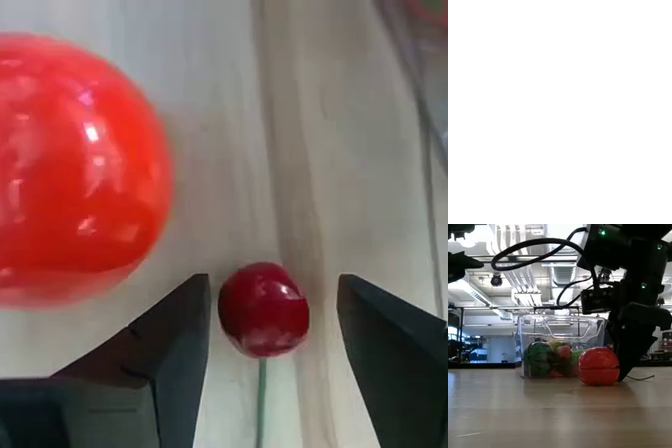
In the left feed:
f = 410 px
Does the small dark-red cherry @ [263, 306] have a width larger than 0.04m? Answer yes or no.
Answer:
no
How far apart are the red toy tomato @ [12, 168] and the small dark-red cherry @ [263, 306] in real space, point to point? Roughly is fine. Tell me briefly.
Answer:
About 0.06m, straight-line.
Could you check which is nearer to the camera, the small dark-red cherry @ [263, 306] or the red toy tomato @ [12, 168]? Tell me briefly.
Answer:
The red toy tomato, I think.
